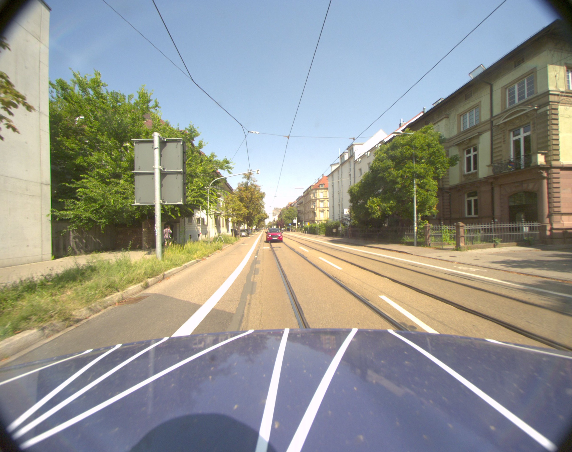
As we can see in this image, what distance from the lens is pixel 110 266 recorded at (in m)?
6.34

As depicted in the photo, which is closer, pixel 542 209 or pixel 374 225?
pixel 542 209

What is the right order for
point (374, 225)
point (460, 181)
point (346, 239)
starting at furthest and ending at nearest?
point (346, 239), point (374, 225), point (460, 181)

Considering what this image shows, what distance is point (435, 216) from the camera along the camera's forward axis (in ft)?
52.8

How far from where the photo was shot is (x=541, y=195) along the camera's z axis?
1250 cm

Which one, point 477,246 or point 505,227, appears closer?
point 505,227

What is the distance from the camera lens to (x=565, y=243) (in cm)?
1233

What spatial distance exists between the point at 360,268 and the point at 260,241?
676 inches

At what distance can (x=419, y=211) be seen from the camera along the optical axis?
53.6ft

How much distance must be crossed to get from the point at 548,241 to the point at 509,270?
817 cm

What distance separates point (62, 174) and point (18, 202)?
354 inches

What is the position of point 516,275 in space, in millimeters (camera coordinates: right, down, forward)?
(8558, 1762, 7511)

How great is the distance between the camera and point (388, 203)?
16482 millimetres

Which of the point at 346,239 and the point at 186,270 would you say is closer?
the point at 186,270

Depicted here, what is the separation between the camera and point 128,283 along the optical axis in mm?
5412

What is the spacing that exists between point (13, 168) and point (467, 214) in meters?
28.8

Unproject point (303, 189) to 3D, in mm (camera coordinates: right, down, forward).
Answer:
(3163, -7150, 37583)

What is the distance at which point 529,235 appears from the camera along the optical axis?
44.3 feet

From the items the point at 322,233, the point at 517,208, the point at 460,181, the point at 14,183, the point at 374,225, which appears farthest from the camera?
the point at 322,233

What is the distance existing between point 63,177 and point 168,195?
33.3 ft

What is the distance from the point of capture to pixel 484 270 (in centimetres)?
846

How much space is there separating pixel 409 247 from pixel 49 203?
22.4 meters

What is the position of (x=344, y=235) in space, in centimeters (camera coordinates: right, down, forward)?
(883, 114, 3071)
